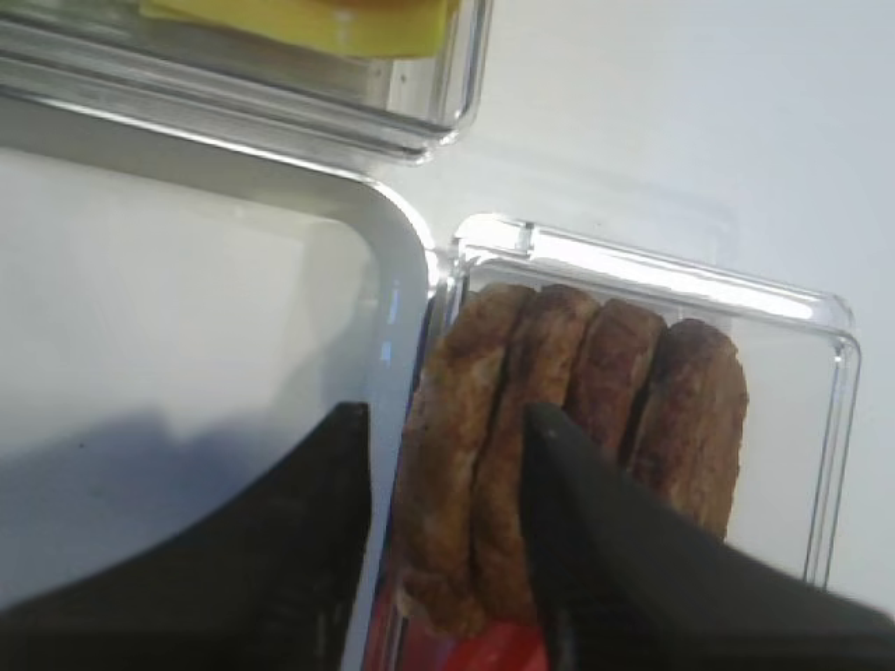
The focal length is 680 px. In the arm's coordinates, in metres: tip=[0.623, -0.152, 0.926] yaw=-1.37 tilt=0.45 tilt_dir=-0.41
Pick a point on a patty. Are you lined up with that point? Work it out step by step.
Patty: at (445, 429)
Going straight down, the gripper lands at: (410, 425)
Offset right in the image ~ 0.007 m
Offset up in the image ~ -0.001 m
Image right, in the arm's axes = (cos(yaw), sin(yaw)) = (cos(-1.37), sin(-1.37)) = (0.199, -0.980)
Image up, in the arm's axes = (-sin(yaw), cos(yaw)) = (0.980, 0.199)
Move = offset right * image right + offset up * image up = 0.007 * (0.199, -0.980) + (-0.001) * (0.980, 0.199) = (0.000, -0.007) m
Target = tip + move = (0.623, -0.152) + (0.000, -0.007) = (0.623, -0.159) m
Length of the move = sqrt(0.000**2 + (-0.007)**2) = 0.007 m
Lined up (within 0.02 m)? 0.007 < 0.02, so yes
